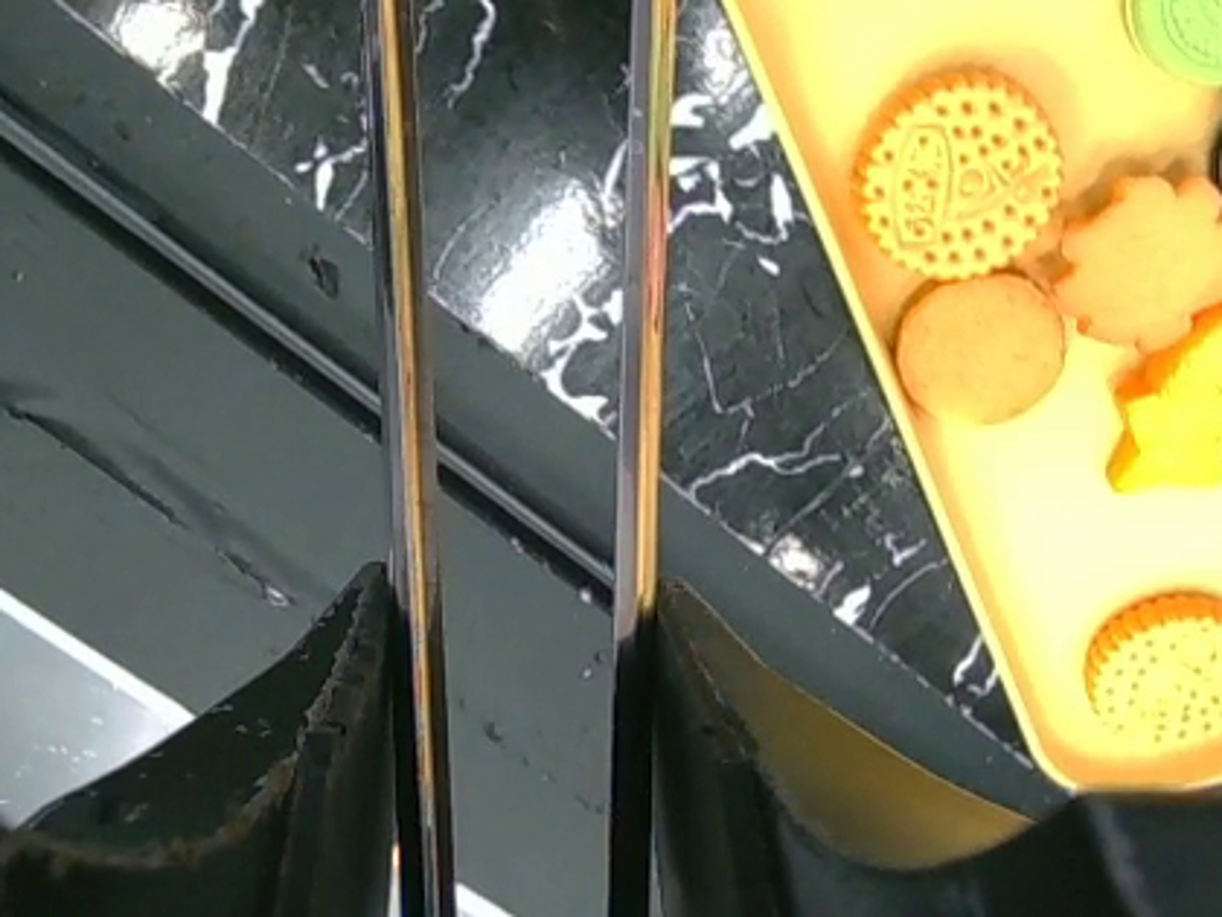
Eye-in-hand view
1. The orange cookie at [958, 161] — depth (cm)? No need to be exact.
27 centimetres.
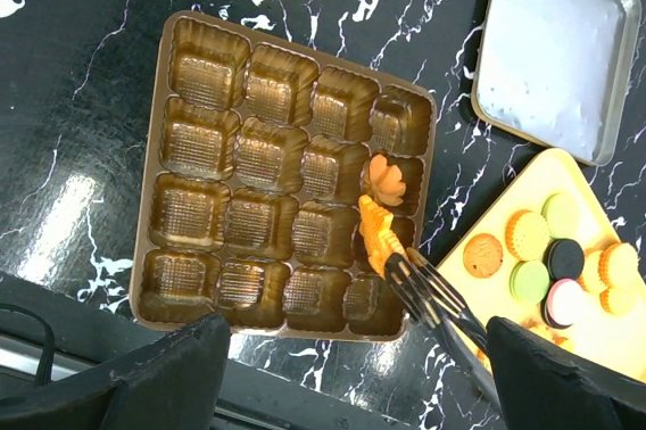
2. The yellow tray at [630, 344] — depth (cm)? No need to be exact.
51 centimetres.
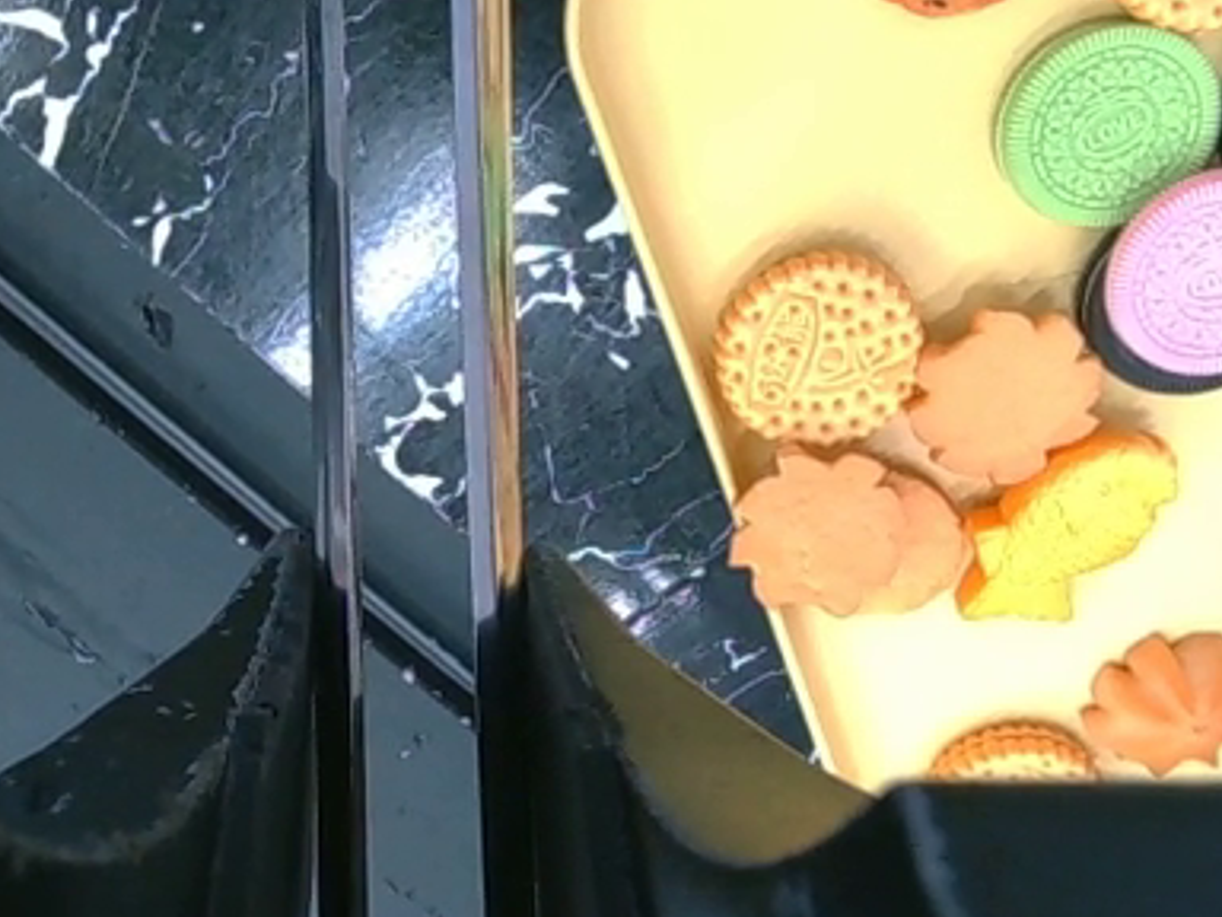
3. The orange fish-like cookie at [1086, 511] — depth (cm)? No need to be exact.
29 centimetres.
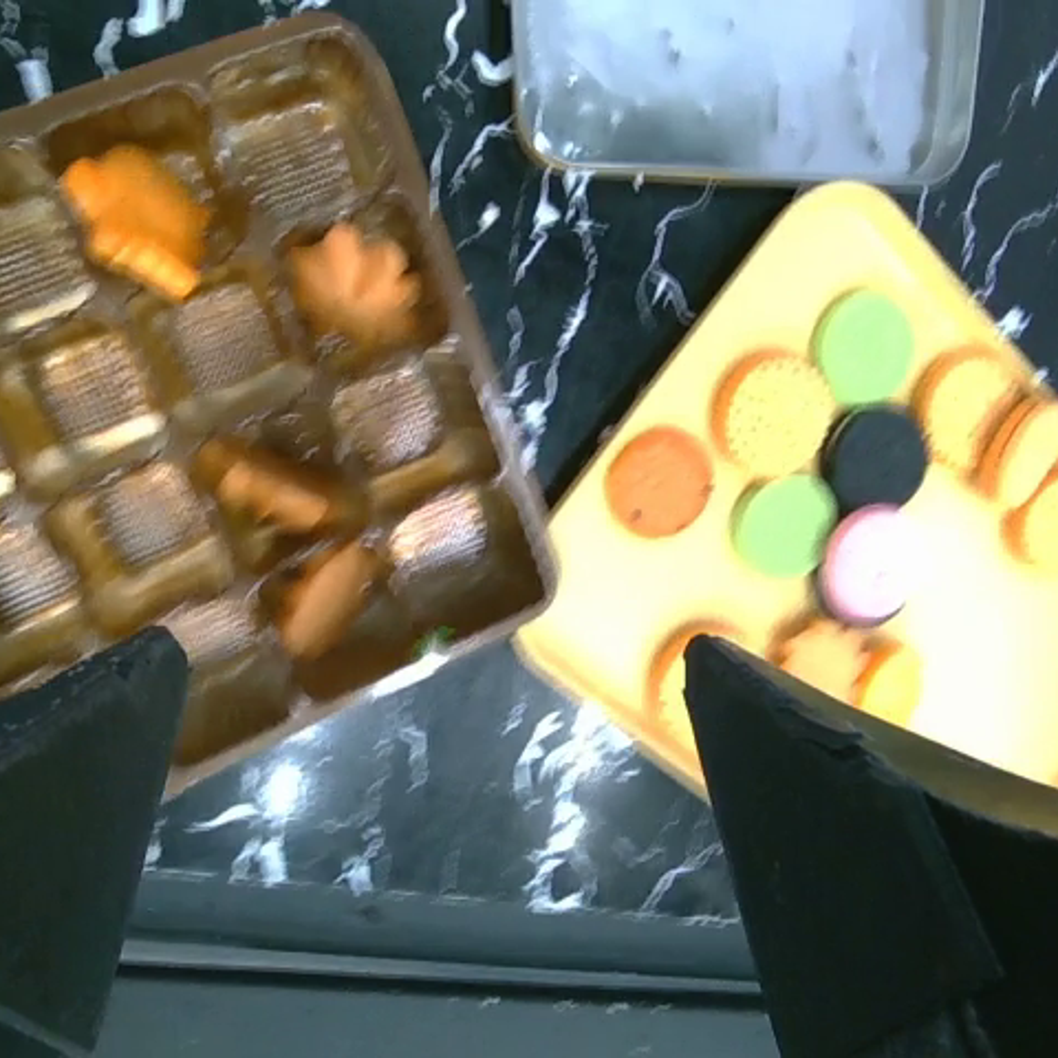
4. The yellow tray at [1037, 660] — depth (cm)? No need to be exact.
40 centimetres.
